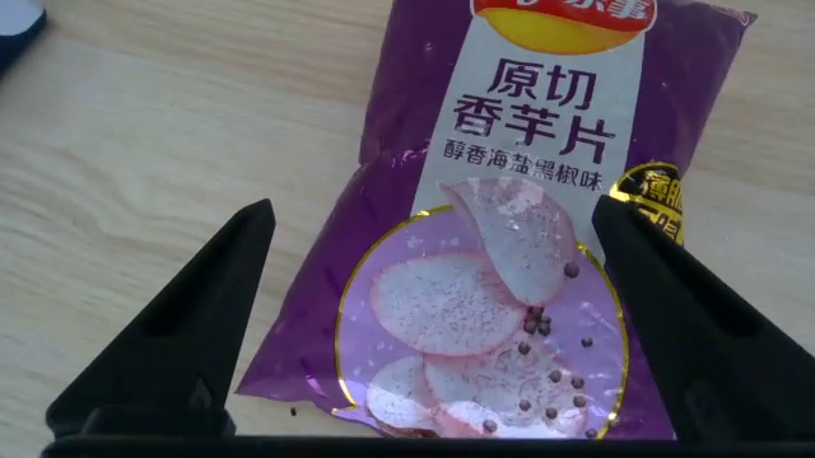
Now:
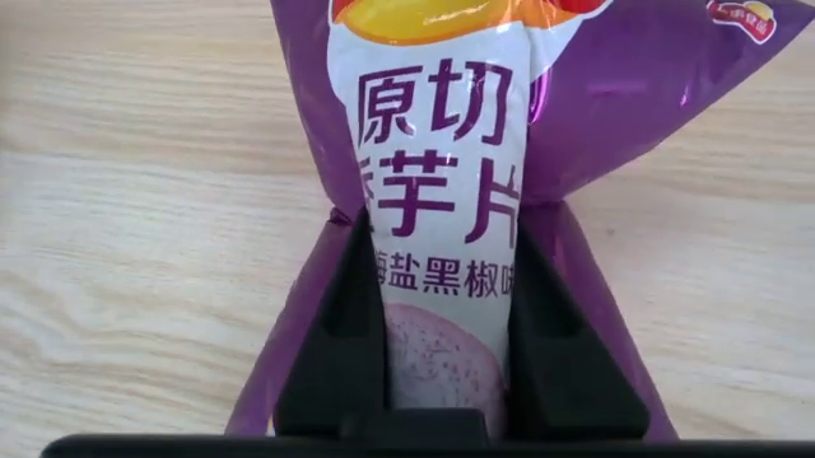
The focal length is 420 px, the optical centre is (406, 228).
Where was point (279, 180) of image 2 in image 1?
[327, 104]
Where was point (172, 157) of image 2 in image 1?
[229, 69]
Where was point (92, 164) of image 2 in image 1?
[152, 65]
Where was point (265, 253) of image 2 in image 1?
[308, 167]
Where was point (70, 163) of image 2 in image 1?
[131, 61]
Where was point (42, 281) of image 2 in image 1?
[101, 164]
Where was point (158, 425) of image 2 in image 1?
hidden
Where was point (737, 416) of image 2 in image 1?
hidden
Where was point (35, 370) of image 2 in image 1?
[91, 240]
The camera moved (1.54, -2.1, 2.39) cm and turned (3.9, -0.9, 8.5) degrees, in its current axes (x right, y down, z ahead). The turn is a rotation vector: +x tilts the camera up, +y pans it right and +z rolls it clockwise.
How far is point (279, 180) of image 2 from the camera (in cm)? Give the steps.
Same point in image 1: (327, 104)
Lens distortion: small
Corrected for the turn = (327, 104) rotated by (-3.9, 0.9, -8.5) degrees = (320, 147)
Shift in x = 320 - 279 = 41 px
Pixels from centre = 320 - 406 = -86 px
Depth = (focal length × move right - pixels from centre × move ahead) / shift = (420 × 1.54 - (-86) × 2.39) / 41 = (646.8 - (-205.54)) / 41 = 852.34 / 41 = 20.8 cm
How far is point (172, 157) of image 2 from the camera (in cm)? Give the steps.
Same point in image 1: (229, 69)
Lens distortion: small
Corrected for the turn = (229, 69) rotated by (-3.9, 0.9, -8.5) degrees = (221, 128)
Shift in x = 221 - 172 = 49 px
Pixels from centre = 221 - 406 = -185 px
Depth = (focal length × move right - pixels from centre × move ahead) / shift = (420 × 1.54 - (-185) × 2.39) / 49 = (646.8 - (-442.15)) / 49 = 1088.95 / 49 = 22.2 cm
